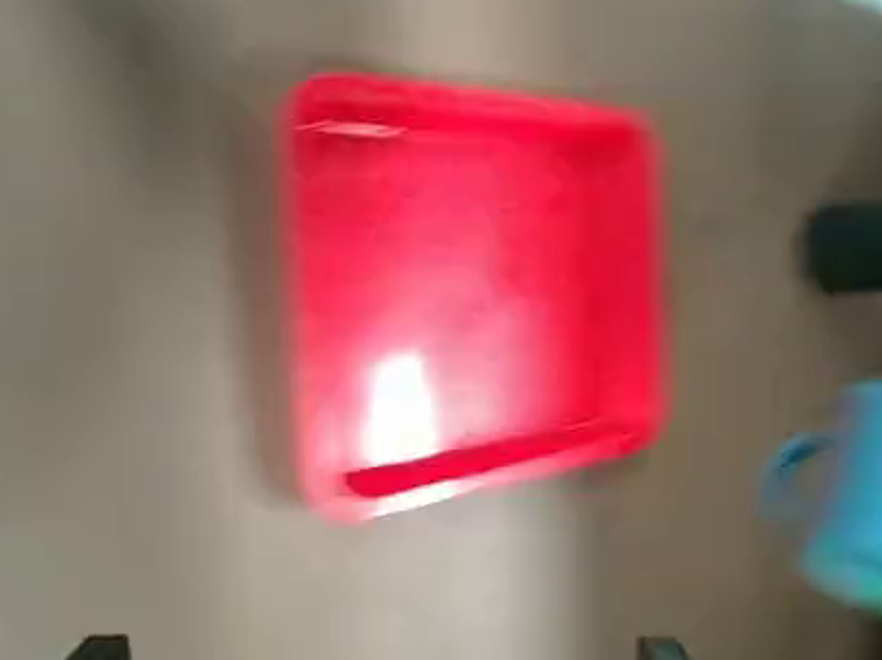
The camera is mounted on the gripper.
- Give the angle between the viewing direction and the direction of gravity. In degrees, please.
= 40
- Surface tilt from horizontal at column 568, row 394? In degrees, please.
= 2
